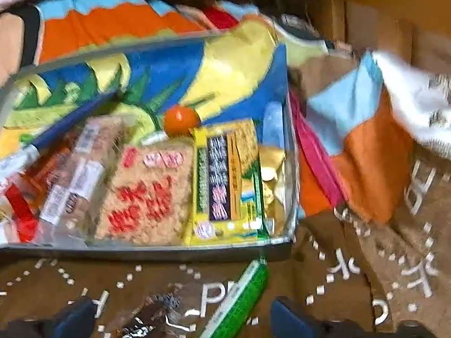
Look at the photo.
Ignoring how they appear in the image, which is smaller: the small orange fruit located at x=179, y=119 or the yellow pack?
the small orange fruit
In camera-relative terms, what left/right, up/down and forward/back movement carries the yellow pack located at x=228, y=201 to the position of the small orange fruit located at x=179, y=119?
3.5 cm to the left, 7.5 cm up, 5.1 cm forward
